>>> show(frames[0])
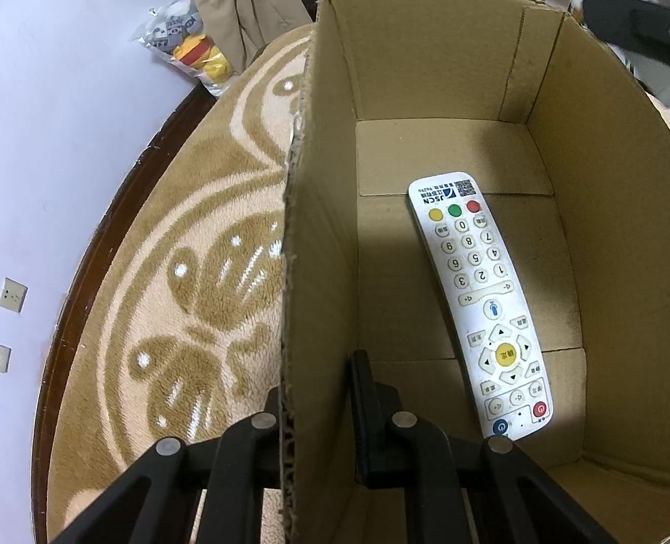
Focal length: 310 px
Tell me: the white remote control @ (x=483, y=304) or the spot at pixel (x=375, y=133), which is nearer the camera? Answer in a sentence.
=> Of the spot at pixel (x=375, y=133) and the white remote control @ (x=483, y=304), the one nearer the lens is the white remote control @ (x=483, y=304).
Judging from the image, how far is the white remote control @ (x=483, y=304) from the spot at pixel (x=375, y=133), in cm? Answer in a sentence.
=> The actual distance between the white remote control @ (x=483, y=304) and the spot at pixel (x=375, y=133) is close to 13.5 centimetres.
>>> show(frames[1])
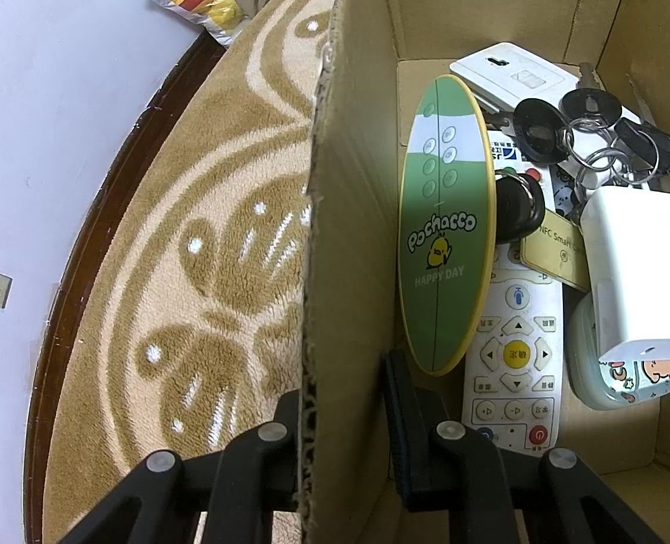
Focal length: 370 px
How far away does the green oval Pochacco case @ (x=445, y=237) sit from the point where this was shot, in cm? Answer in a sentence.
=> Seen from the camera, the green oval Pochacco case @ (x=445, y=237) lies at a depth of 11.4 centimetres.
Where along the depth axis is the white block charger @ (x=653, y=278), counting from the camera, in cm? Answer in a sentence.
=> The white block charger @ (x=653, y=278) sits 8.9 centimetres from the camera.
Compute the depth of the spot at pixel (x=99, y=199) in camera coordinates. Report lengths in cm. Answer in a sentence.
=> The spot at pixel (x=99, y=199) has a depth from the camera of 85.5 centimetres.
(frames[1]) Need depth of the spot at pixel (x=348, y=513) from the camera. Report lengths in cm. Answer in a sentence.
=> The camera is separated from the spot at pixel (x=348, y=513) by 8.0 centimetres.
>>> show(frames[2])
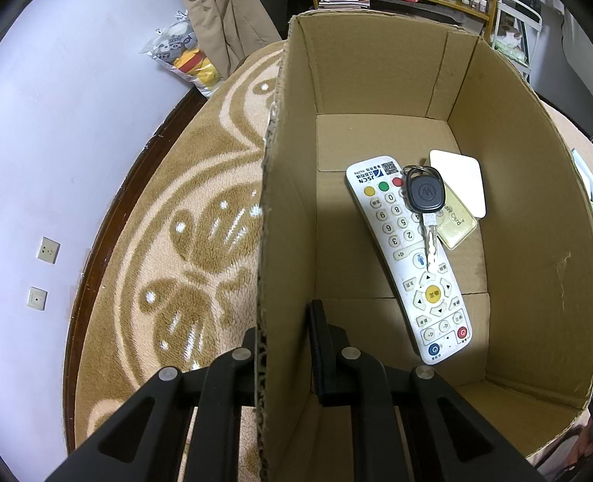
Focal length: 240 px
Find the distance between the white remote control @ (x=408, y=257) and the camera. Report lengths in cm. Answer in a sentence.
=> The white remote control @ (x=408, y=257) is at a depth of 14.0 centimetres.
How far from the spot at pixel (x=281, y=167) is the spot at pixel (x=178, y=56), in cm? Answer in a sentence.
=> The distance of the spot at pixel (x=178, y=56) from the spot at pixel (x=281, y=167) is about 100.6 centimetres.
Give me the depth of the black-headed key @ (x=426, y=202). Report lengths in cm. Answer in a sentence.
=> From the lens, the black-headed key @ (x=426, y=202) is about 13.2 centimetres away.
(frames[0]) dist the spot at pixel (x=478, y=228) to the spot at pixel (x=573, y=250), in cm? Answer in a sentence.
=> distance from the spot at pixel (x=478, y=228) to the spot at pixel (x=573, y=250) is roughly 7.1 centimetres
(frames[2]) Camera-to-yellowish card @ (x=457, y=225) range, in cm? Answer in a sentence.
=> The image puts the yellowish card @ (x=457, y=225) at a depth of 13.2 centimetres.
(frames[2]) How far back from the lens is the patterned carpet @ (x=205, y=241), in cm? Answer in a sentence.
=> The patterned carpet @ (x=205, y=241) appears at a camera distance of 20.7 centimetres.
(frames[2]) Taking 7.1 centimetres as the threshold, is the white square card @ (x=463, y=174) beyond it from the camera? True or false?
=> True.
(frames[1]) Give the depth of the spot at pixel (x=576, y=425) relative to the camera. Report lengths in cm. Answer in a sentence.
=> In camera coordinates, the spot at pixel (x=576, y=425) has a depth of 12.3 centimetres.
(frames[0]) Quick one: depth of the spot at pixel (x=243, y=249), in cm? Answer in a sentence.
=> From the lens, the spot at pixel (x=243, y=249) is about 21.4 centimetres away.
